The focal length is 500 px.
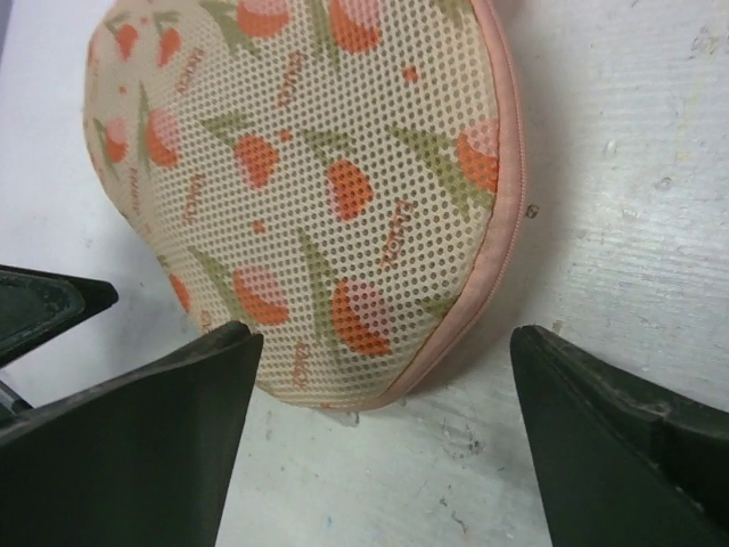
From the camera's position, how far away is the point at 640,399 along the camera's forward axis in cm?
8.4

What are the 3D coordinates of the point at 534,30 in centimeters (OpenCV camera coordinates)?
(6.4, -9.2, 18.2)

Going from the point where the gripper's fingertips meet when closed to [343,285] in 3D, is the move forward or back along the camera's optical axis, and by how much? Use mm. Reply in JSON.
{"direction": "forward", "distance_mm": 24}

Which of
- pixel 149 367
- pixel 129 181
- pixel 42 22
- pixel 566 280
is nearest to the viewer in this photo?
pixel 149 367

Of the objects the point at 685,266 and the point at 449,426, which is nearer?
the point at 685,266

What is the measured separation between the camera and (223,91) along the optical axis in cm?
20.3

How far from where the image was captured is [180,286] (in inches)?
8.86

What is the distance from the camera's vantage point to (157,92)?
0.224m

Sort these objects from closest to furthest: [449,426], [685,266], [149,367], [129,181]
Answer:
[149,367], [685,266], [449,426], [129,181]

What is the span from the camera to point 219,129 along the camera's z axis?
204 mm

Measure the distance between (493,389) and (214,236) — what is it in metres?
0.125

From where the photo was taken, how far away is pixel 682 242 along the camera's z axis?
145 millimetres

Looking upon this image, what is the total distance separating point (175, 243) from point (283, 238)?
0.195 ft

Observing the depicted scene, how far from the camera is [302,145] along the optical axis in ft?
0.604

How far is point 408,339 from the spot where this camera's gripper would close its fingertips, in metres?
0.016

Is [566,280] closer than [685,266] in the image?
No

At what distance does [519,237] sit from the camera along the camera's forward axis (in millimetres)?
176

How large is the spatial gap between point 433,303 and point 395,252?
0.022 m

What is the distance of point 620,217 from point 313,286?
10.7 cm

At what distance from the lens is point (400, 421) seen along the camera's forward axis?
0.198 metres

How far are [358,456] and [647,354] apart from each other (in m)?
0.121

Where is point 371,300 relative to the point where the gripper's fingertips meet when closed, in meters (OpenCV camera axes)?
(-0.003, -0.009, 0.019)

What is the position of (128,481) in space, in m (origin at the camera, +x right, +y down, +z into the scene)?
(-0.038, 0.033, 0.080)

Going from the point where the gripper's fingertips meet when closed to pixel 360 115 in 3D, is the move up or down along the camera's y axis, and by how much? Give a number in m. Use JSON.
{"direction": "up", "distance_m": 0.072}

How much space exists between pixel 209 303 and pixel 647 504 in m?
0.177

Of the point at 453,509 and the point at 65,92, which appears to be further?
the point at 65,92

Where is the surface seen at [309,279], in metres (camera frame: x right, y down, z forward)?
(-0.020, 0.002, 0.180)
